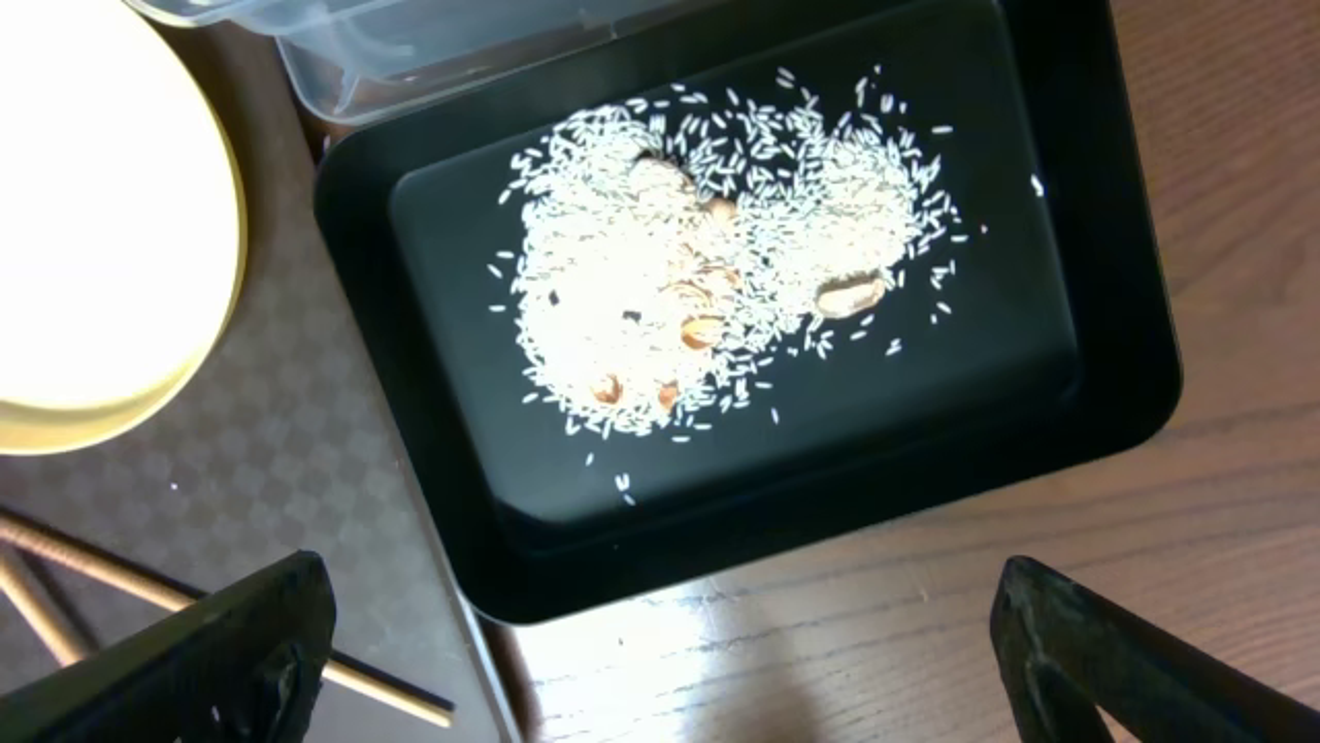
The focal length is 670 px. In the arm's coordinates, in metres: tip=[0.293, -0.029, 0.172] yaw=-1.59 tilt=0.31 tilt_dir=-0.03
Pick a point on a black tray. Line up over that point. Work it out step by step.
Black tray: at (1024, 389)
Where the gripper would land: (655, 402)
Error right in the image ≈ 0.152 m
Error up in the image ≈ 0.005 m
Image right, in the arm's axes = (cos(yaw), sin(yaw)) = (cos(-1.59), sin(-1.59)) = (-0.019, -1.000)
Image up, in the arm's axes = (-sin(yaw), cos(yaw)) = (1.000, -0.019)
Move = error right × image right + error up × image up = 0.152 × (-0.019, -1.000) + 0.005 × (1.000, -0.019) = (0.002, -0.152) m
Goal = tip + move = (0.293, -0.029) + (0.002, -0.152) = (0.295, -0.181) m
Distance to move = √(0.002² + (-0.152)²) = 0.152 m
Lined up before the move (within 0.02 m)? 0.152 ≥ 0.02, so no
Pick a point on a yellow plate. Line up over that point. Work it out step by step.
Yellow plate: at (126, 219)
Where the gripper would land: (655, 402)
Error right in the image ≈ -0.209 m
Error up in the image ≈ 0.073 m
Image right, in the arm's axes = (cos(yaw), sin(yaw)) = (cos(-1.59), sin(-1.59)) = (-0.019, -1.000)
Image up, in the arm's axes = (-sin(yaw), cos(yaw)) = (1.000, -0.019)
Move = error right × image right + error up × image up = -0.209 × (-0.019, -1.000) + 0.073 × (1.000, -0.019) = (0.077, 0.208) m
Goal = tip + move = (0.293, -0.029) + (0.077, 0.208) = (0.370, 0.179) m
Distance to move = √(0.077² + 0.208²) = 0.222 m
Lined up before the move (within 0.02 m)? 0.222 ≥ 0.02, so no
